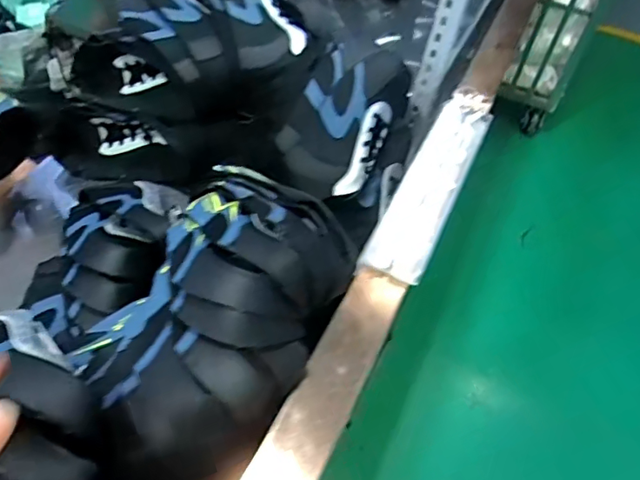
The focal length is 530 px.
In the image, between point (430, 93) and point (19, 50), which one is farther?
point (19, 50)

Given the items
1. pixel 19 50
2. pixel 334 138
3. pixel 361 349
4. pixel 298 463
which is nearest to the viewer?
pixel 298 463

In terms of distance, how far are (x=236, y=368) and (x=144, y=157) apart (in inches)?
21.93

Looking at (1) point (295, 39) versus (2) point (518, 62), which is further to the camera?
(2) point (518, 62)

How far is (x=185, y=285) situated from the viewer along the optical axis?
45.7 cm

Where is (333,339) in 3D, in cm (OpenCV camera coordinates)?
(1.2, 9.2, 49.1)

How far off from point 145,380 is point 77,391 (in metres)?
0.05

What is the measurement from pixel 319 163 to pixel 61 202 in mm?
445

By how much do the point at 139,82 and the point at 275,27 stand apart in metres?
0.24

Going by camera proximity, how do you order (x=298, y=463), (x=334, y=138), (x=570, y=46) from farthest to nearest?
(x=570, y=46)
(x=334, y=138)
(x=298, y=463)

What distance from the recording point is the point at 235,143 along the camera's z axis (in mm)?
763

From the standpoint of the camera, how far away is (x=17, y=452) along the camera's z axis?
1.197 feet

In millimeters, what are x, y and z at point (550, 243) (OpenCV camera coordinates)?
(859, 15, 1985)

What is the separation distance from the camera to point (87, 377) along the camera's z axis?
496 millimetres

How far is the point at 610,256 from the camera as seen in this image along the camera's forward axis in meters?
2.03

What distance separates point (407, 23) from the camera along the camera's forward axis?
1.31 metres

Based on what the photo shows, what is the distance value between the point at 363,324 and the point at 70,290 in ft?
1.08

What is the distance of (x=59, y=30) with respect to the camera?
110.2cm

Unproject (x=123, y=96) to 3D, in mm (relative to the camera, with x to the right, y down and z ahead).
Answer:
(-286, -207, 770)

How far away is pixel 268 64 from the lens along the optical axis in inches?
26.85

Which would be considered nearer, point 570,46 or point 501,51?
point 501,51

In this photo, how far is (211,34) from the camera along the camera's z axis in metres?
0.70

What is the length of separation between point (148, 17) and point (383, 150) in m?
0.36
